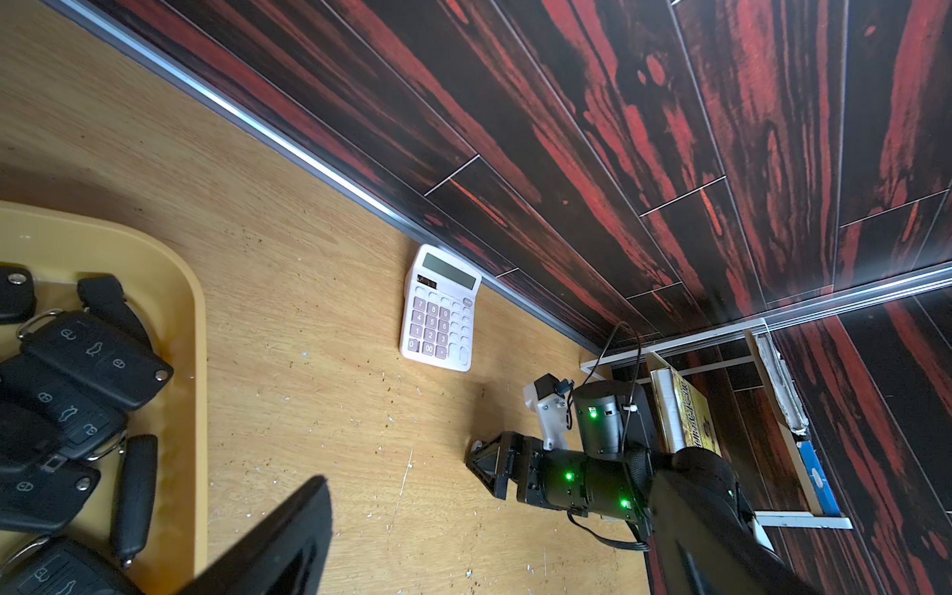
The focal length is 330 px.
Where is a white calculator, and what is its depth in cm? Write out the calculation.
Location: (444, 279)
Opposite edges: (433, 365), (446, 252)
Span in pixels = sqrt((446 - 433)^2 + (365 - 252)^2) = 114 px
Physical span: about 15.2 cm
Depth = focal length * physical span / span in pixels = 330 * 15.2 / 114 = 44.0 cm
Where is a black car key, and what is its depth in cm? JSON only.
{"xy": [120, 377], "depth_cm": 21.4}
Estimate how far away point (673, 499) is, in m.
0.086
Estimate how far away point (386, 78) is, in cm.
34.0
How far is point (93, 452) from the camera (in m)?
0.208
